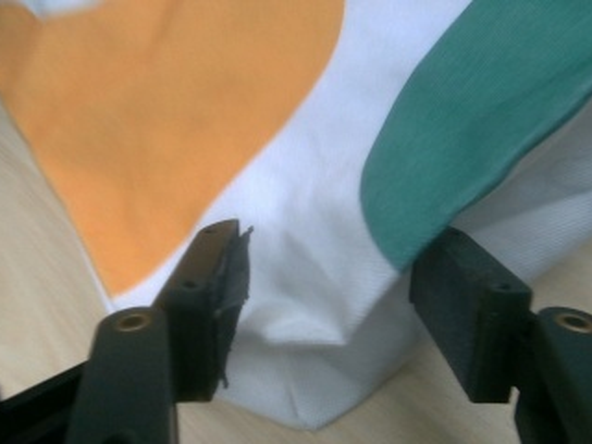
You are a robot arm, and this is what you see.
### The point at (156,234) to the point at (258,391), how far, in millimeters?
approx. 74 millimeters

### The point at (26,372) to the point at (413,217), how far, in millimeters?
approx. 150 millimeters

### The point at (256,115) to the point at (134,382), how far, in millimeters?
approx. 120 millimeters

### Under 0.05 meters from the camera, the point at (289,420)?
no

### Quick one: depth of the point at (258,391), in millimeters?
approx. 117 millimeters

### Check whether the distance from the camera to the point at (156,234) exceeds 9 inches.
no

